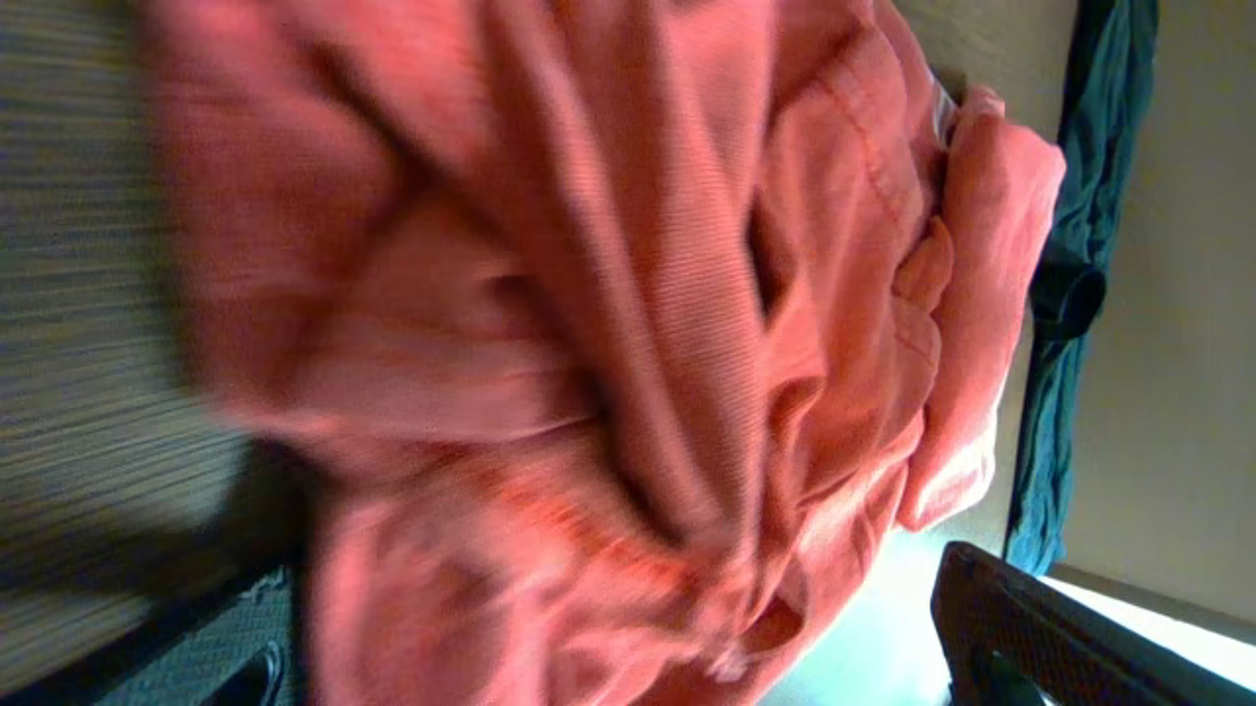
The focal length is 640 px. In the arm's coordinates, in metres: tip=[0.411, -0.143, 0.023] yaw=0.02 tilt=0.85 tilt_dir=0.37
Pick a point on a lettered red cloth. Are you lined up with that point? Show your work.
Lettered red cloth: pixel (609, 263)
Where the gripper would land if lowered vertically: (577, 557)
Offset right in the image: about 0.002 m
Offset up in the image: about 0.046 m
Image right, in the arm's axes = (cos(yaw), sin(yaw)) = (cos(0.02), sin(0.02)) = (1.000, 0.020)
Image up, in the arm's axes = (-sin(yaw), cos(yaw)) = (-0.020, 1.000)
Move = offset right * image right + offset up * image up = 0.002 * (1.000, 0.020) + 0.046 * (-0.020, 1.000) = (0.001, 0.046) m
Goal = tip + move = (0.411, -0.143) + (0.001, 0.046) = (0.412, -0.097) m
Length of the move = sqrt(0.001^2 + 0.046^2) = 0.046 m
Lined up (within 0.02 m)? 0.046 >= 0.02, so no
